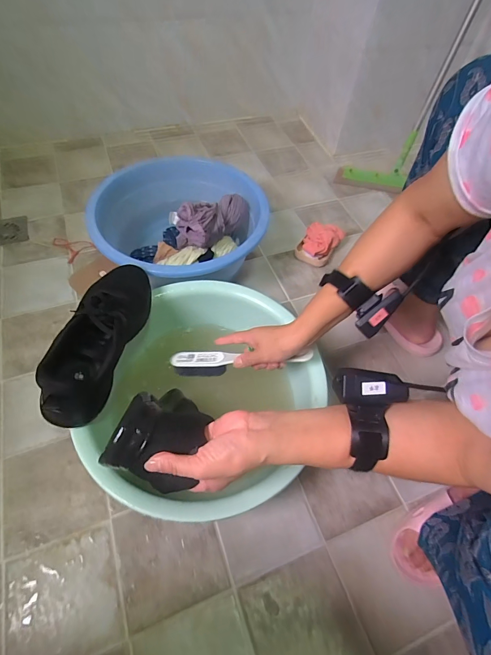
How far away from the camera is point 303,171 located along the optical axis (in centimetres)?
111.7

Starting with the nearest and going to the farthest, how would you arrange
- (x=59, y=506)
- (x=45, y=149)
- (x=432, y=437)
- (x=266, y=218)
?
1. (x=432, y=437)
2. (x=59, y=506)
3. (x=266, y=218)
4. (x=45, y=149)

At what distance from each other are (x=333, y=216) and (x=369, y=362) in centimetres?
46.6

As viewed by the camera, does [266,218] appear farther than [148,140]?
No

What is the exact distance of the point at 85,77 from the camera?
1.010 metres

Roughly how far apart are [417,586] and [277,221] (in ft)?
2.764

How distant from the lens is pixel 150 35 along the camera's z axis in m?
0.969

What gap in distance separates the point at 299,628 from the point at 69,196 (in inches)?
42.90

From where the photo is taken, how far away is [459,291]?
350 millimetres

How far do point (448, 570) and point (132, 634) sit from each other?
0.418 meters

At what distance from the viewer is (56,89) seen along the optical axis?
3.306 feet

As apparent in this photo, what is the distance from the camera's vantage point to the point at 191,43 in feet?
3.386

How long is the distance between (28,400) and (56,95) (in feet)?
3.016

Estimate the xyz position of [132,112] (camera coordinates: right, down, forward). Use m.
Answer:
(-0.374, -0.711, 1.135)

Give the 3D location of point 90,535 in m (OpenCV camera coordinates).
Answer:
(-0.240, 0.320, 0.530)

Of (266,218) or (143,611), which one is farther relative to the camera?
(266,218)

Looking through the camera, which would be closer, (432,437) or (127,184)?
(432,437)

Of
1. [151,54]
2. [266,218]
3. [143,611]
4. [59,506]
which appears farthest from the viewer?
[151,54]

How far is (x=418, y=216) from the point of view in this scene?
40.1 cm

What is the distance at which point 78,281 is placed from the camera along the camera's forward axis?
31.65 inches

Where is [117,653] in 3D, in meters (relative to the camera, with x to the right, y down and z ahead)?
(-0.171, 0.437, 0.460)

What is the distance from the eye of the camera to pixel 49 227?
35.26 inches

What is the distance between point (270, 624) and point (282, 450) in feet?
1.070
